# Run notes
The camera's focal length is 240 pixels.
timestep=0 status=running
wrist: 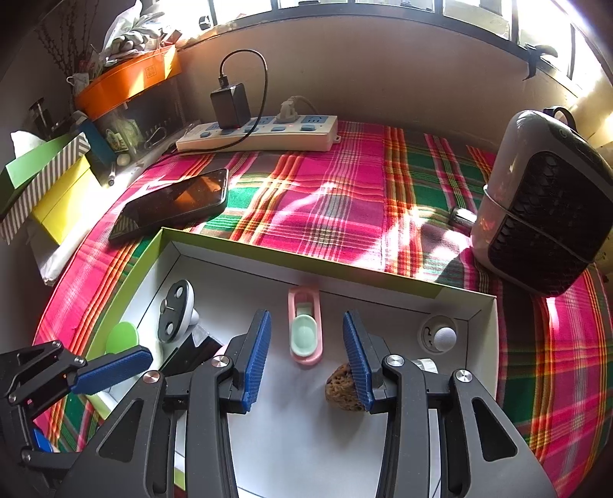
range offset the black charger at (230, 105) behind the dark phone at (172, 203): 4.6 cm
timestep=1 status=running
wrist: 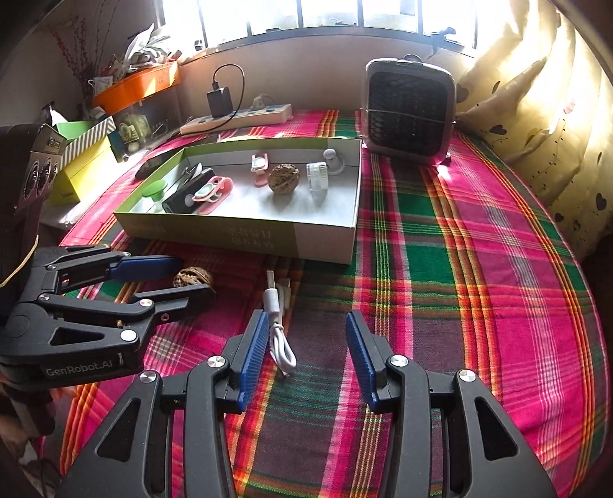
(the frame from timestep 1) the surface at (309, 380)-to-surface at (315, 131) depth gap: 24.3 cm
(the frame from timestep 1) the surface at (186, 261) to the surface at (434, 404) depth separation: 11.7 cm
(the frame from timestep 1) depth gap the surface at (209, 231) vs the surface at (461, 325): 4.5 cm
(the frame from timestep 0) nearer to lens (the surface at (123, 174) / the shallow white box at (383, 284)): The shallow white box at (383, 284)
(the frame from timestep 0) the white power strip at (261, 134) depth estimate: 27.9 cm
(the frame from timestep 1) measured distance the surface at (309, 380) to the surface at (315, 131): 37.0 cm
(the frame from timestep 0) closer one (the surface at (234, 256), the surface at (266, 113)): The surface at (234, 256)
